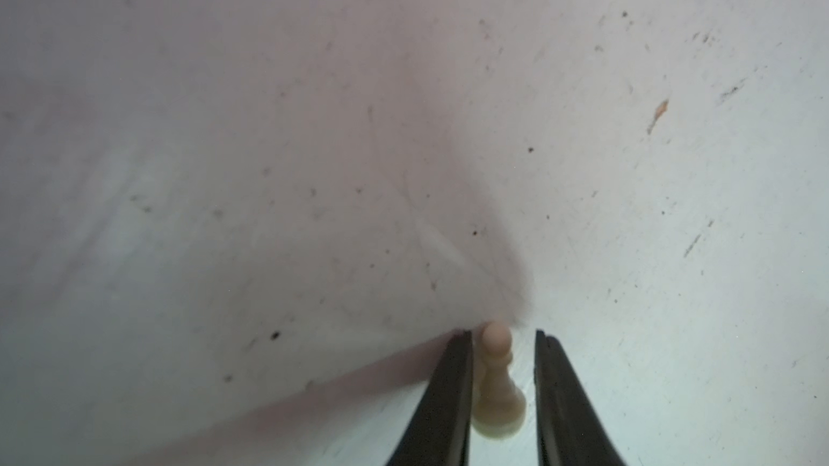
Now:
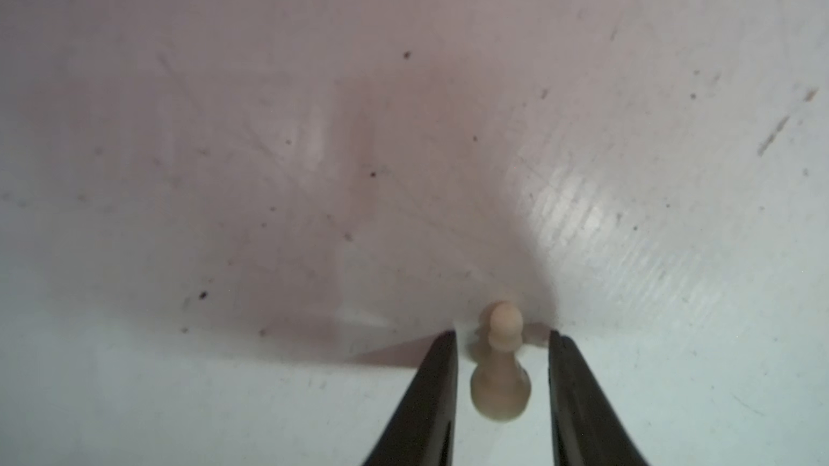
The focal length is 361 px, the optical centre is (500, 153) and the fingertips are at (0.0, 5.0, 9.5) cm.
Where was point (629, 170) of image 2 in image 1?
[622, 257]
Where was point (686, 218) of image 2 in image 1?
[643, 297]
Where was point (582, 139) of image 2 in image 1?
[605, 229]
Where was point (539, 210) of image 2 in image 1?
[566, 279]
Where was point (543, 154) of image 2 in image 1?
[581, 237]
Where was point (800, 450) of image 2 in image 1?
out of view
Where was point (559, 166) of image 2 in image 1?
[587, 247]
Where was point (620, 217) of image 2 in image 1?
[609, 291]
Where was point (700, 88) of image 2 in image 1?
[667, 208]
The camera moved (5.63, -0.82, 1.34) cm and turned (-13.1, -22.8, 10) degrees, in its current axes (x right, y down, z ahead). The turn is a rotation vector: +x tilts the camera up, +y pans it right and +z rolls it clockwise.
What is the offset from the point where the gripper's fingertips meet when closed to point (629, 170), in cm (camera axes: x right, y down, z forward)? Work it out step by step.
Match in image 1: (622, 257)
Lens distortion: small
Without the rotation = (622, 257) rotated by (13.1, 22.8, -10) degrees = (824, 145)
Parallax in x = 824 - 629 = 195 px
Pixels from centre = 824 - 500 = 324 px
Depth = (focal length * move right - pixels from centre * move ahead) / parallax = (361 * 5.63 - 324 * 1.34) / 195 = (2032.43 - 434.16) / 195 = 1598.27 / 195 = 8.2 cm
Right of the camera = (x - centre x) * depth / focal length = (629 - 500) * 8.2 / 361 = 2.9 cm
Down from the camera = (y - centre y) * depth / focal length = (170 - 153) * 8.2 / 361 = 0.4 cm
From the fingertips = (right, down, depth) - fingertips = (2.9, 0.4, 8.2) - (0.0, 5.0, 9.5) = (2.9, -4.6, -1.3) cm
Would closing now pinch that exact spot? no
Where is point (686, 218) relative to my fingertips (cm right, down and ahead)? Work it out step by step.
Match in image 1: (643, 297)
Lens distortion: small
Without the rotation = (643, 297) rotated by (13.1, 22.8, -10) degrees = (859, 189)
Parallax in x = 859 - 686 = 173 px
Pixels from centre = 859 - 500 = 359 px
Depth = (focal length * move right - pixels from centre * move ahead) / parallax = (361 * 5.63 - 359 * 1.34) / 173 = (2032.43 - 481.06) / 173 = 1551.37 / 173 = 9.0 cm
Right of the camera = (x - centre x) * depth / focal length = (686 - 500) * 9.0 / 361 = 4.6 cm
Down from the camera = (y - centre y) * depth / focal length = (218 - 153) * 9.0 / 361 = 1.6 cm
From the fingertips = (right, down, depth) - fingertips = (4.6, 1.6, 9.0) - (0.0, 5.0, 9.5) = (4.6, -3.4, -0.5) cm
Would closing now pinch that exact spot? no
